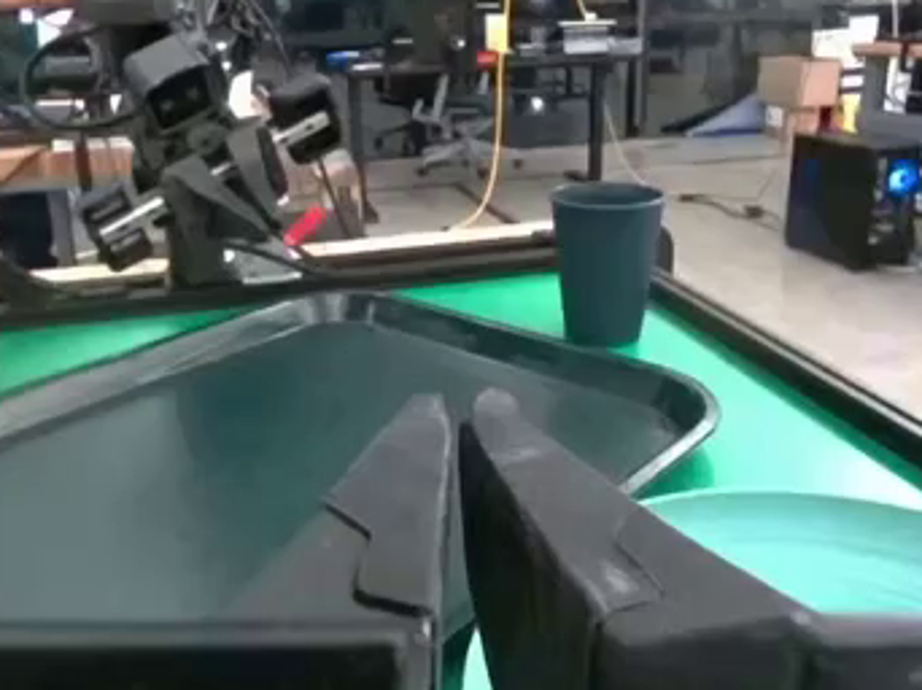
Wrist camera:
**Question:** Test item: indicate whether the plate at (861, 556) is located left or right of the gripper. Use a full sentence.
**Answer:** With respect to the fingers, the plate at (861, 556) is located on the right.

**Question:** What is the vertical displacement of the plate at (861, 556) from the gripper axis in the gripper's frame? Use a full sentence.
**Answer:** In the tool frame, the up-or-down offset from the tool line to the plate at (861, 556) is 17.6 centimeters down.

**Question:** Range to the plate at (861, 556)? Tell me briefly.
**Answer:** The plate at (861, 556) sits 36.6 centimeters from the camera.

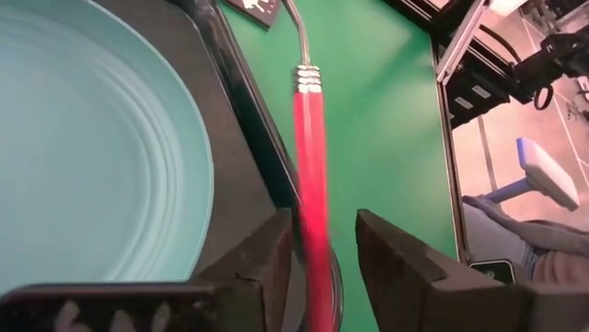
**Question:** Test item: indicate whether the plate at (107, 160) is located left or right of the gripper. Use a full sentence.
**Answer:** With respect to the fingers, the plate is located on the left.

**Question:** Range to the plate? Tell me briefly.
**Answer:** The plate sits 19.0 centimeters from the camera.

